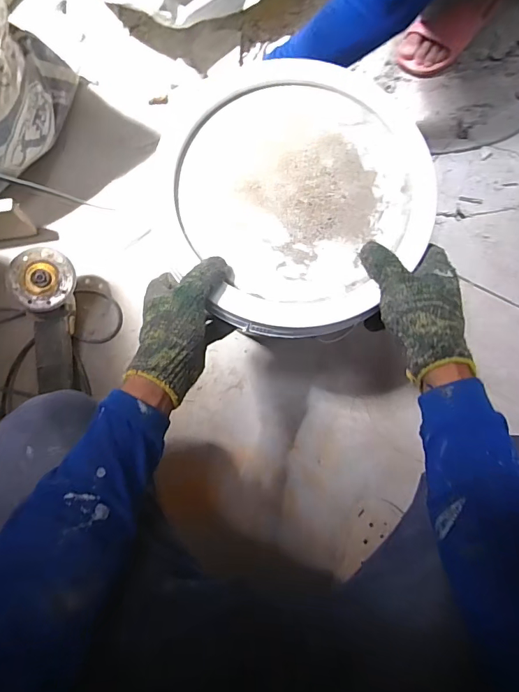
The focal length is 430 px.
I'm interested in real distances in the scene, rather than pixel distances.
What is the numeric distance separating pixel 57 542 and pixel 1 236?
0.635 meters

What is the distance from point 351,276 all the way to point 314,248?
0.049 meters

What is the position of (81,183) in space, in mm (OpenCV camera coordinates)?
(-340, -311, 769)

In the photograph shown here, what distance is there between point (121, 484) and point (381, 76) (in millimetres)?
925

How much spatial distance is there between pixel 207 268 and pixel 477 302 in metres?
0.567

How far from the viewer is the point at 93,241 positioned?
75.7cm

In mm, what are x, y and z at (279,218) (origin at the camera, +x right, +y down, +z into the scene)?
(20, -140, 452)

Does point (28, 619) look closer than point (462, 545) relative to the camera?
Yes

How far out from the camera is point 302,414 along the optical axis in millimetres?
756

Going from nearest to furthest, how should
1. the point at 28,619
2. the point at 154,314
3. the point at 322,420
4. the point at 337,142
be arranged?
1. the point at 28,619
2. the point at 154,314
3. the point at 337,142
4. the point at 322,420

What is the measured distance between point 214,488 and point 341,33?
0.713 meters

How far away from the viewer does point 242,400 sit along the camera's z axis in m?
0.753

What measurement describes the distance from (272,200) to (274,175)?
0.095 ft

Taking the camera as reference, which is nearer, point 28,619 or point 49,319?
point 28,619

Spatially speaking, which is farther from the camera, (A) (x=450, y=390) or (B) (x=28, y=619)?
(A) (x=450, y=390)

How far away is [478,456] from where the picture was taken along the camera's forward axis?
1.160 feet

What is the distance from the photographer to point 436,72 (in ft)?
2.813

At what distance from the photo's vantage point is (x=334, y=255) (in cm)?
45.2

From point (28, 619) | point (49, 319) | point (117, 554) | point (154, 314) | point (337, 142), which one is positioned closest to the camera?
point (28, 619)

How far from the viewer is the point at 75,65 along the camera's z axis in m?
0.815

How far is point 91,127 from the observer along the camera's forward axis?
76.7 centimetres

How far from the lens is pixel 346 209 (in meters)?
0.457

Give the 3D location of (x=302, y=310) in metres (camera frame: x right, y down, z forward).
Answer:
(0.043, -0.039, 0.443)
